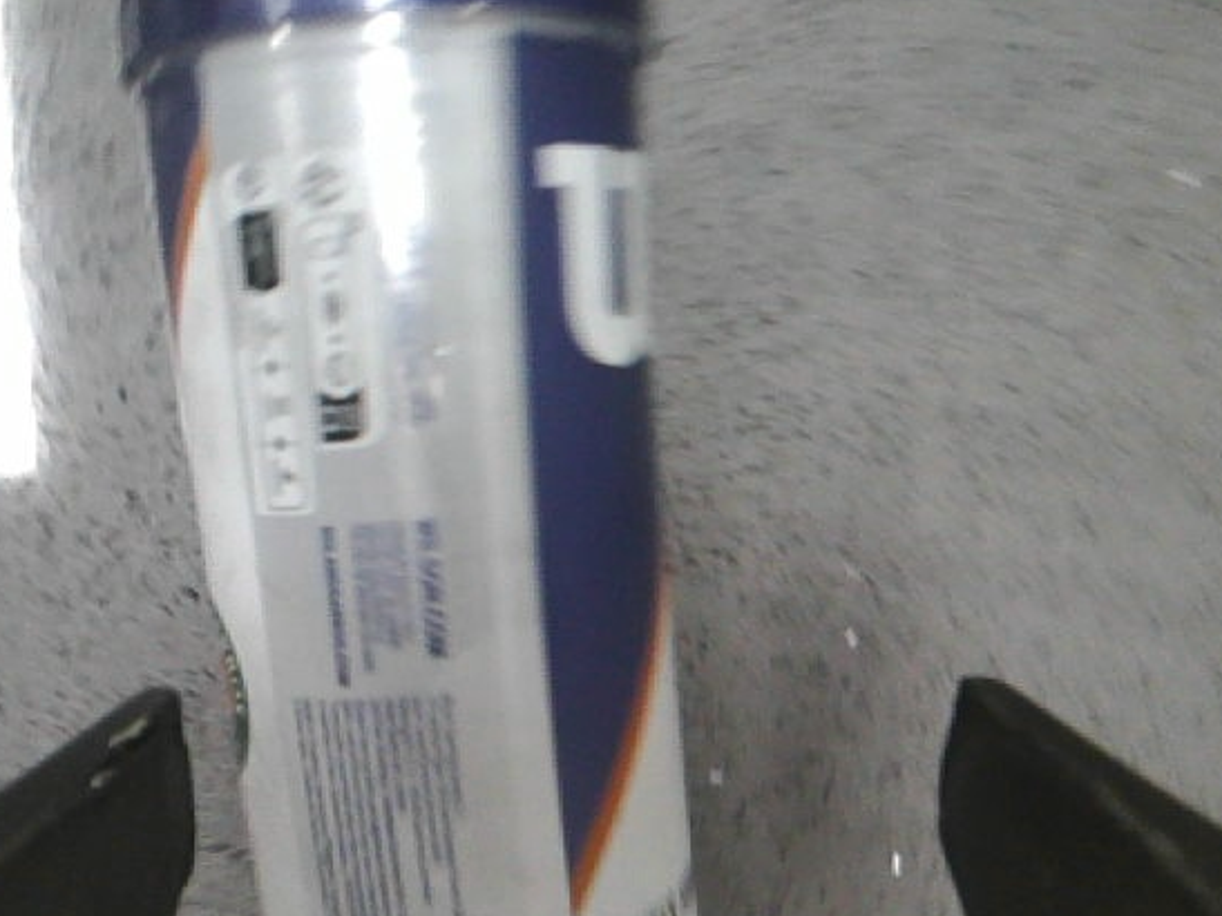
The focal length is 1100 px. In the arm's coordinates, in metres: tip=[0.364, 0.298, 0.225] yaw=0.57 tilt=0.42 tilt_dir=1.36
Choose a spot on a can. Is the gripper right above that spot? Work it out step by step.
Can: at (394, 148)
Going straight down, the gripper lands at: (582, 754)
Gap right in the picture ≈ -0.019 m
Gap up in the picture ≈ 0.063 m
Picture right, in the arm's axes = (cos(yaw), sin(yaw)) = (cos(0.57), sin(0.57)) = (0.842, 0.540)
Picture up, in the arm's axes = (-sin(yaw), cos(yaw)) = (-0.540, 0.842)
Move = gap right · picture right + gap up · picture up = -0.019 · (0.842, 0.540) + 0.063 · (-0.540, 0.842) = (-0.050, 0.043) m
Target = tip + move = (0.364, 0.298) + (-0.050, 0.043) = (0.314, 0.341) m
Distance to move = √((-0.050)² + 0.043²) = 0.066 m
Lined up (within 0.02 m)? 0.066 ≥ 0.02, so no
